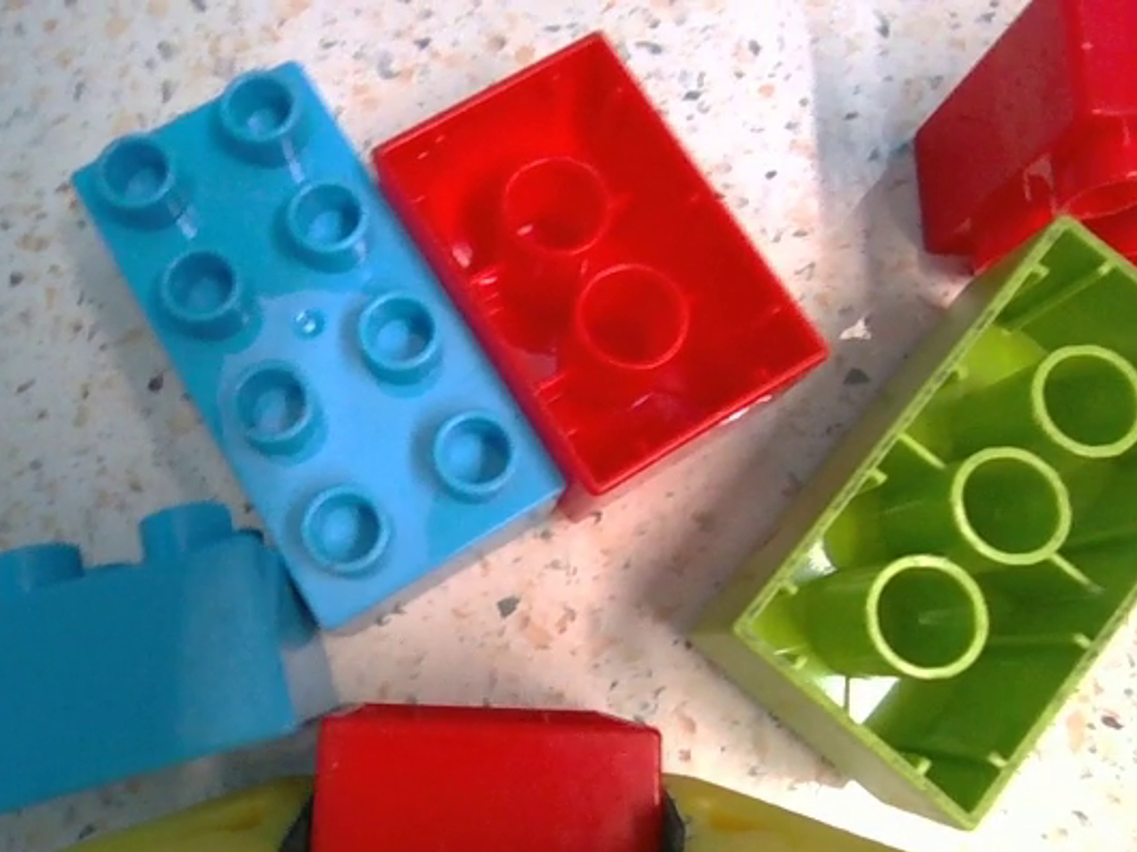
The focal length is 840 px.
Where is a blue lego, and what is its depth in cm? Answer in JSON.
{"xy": [378, 445], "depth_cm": 9.2}
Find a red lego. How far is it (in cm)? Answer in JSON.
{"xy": [616, 295], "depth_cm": 9.6}
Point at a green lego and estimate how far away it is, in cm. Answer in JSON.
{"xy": [966, 552], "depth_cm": 9.1}
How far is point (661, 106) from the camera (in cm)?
12.3
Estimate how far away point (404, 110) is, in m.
0.122
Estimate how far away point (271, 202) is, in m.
0.098
